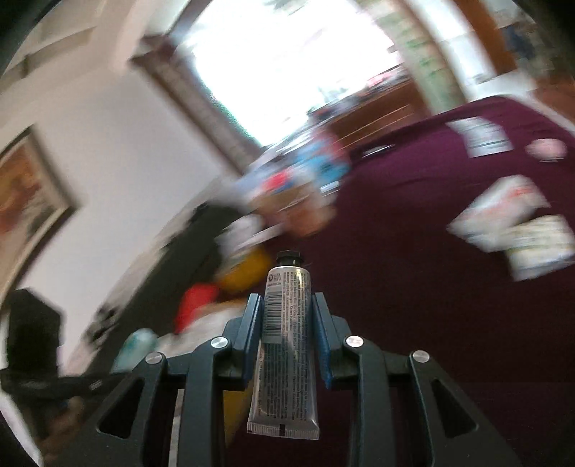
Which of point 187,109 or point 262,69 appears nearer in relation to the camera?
point 262,69

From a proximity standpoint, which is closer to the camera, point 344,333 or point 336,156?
point 344,333

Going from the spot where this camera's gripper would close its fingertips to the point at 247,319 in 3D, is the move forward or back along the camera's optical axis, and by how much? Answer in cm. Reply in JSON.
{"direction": "back", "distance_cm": 3.6}

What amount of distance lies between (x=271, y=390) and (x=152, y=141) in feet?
6.08

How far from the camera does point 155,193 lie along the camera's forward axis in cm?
140.4

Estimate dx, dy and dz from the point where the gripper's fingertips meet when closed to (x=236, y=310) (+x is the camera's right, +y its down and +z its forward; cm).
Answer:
(-7.6, 6.7, 18.4)

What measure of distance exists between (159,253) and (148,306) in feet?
1.42

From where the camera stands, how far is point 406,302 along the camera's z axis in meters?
0.21

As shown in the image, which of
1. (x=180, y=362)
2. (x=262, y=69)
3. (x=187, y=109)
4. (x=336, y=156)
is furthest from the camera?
(x=187, y=109)

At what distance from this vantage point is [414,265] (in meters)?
0.23

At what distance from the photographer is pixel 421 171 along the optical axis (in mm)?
361

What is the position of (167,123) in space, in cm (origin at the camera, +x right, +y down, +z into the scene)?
(-97.7, -96.7, 142.8)

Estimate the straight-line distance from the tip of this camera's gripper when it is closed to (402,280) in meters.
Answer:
0.17

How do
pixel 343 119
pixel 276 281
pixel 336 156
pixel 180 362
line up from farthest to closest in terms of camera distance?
1. pixel 343 119
2. pixel 336 156
3. pixel 276 281
4. pixel 180 362

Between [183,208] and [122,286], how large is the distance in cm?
75.5

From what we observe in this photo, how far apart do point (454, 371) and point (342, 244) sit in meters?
0.27

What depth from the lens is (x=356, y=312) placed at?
243mm

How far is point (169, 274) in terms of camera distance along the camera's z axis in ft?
4.05

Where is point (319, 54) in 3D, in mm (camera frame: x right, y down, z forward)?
(204, -1173, 1005)

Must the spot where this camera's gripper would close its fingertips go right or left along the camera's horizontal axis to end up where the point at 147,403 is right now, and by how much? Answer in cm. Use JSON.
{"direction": "left", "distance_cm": 4.2}

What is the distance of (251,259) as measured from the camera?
0.47m

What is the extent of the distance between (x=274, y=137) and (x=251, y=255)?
137.1 cm

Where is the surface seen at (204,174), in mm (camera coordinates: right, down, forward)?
(-683, -560, 1687)

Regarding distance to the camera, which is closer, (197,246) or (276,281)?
(276,281)

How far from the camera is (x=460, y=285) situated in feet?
0.56

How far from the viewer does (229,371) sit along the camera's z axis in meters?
0.07

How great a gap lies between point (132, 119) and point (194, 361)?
1.94m
